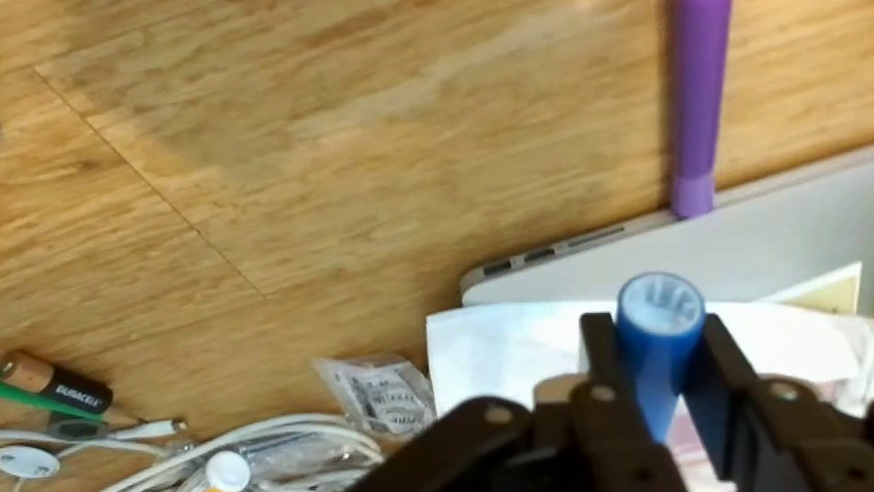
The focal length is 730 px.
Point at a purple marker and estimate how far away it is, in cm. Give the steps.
Location: (702, 82)
Edges: (668, 81), (723, 85)
Size in the image = √((723 − 668)² + (85 − 81)²) = 55 px
Real size ≈ 1.9 cm
Depth = focal length × real size / size in the image = 730 × 1.9 / 55 = 25.2 cm
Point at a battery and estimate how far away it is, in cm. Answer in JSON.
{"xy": [58, 385], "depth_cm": 32.7}
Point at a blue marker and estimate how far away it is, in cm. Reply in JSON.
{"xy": [659, 366], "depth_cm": 15.4}
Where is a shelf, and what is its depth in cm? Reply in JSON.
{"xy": [306, 167], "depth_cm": 26.3}
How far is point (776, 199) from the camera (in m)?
0.31
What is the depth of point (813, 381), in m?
0.36
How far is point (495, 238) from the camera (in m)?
0.32
